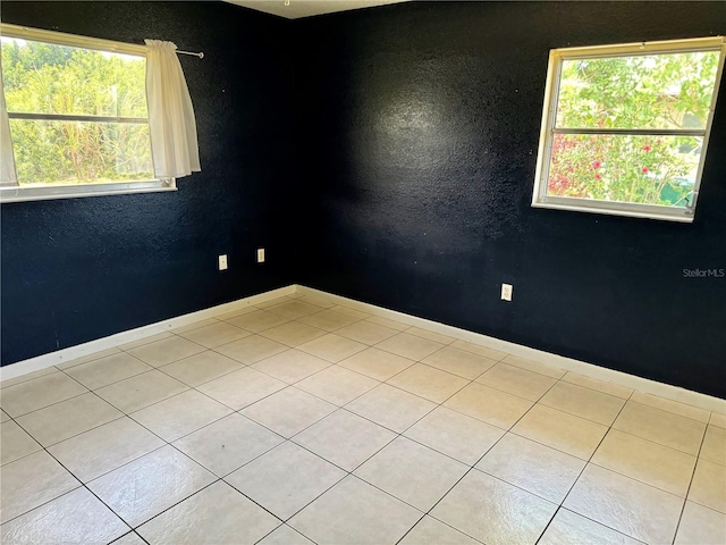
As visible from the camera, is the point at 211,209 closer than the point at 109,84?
No

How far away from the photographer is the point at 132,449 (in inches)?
84.0

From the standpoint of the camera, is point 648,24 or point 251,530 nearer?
point 251,530

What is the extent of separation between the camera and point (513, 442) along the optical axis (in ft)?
7.34

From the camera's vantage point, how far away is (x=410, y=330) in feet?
11.8

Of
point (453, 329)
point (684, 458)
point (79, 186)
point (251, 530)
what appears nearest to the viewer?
point (251, 530)

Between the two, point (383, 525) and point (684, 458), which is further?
point (684, 458)

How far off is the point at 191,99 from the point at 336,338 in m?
2.01

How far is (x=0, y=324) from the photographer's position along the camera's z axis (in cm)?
266

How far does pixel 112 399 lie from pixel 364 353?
1.52 meters

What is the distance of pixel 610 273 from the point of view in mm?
2736

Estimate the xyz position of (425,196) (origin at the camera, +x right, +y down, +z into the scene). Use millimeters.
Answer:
(461, -552, 3414)

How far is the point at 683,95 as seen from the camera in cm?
241

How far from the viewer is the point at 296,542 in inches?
64.9

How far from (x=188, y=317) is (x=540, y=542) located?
9.34 feet

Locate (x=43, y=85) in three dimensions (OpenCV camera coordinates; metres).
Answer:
(-1.81, -1.06, 2.64)

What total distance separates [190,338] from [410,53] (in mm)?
2563

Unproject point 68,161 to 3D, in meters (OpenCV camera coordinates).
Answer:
(-1.78, -0.67, 2.83)

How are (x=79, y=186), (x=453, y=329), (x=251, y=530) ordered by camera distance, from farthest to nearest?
(x=453, y=329) > (x=79, y=186) > (x=251, y=530)

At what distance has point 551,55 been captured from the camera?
2.71m

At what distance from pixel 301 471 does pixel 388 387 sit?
85 cm

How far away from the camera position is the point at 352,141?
377cm

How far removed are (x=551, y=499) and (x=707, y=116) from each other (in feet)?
6.60
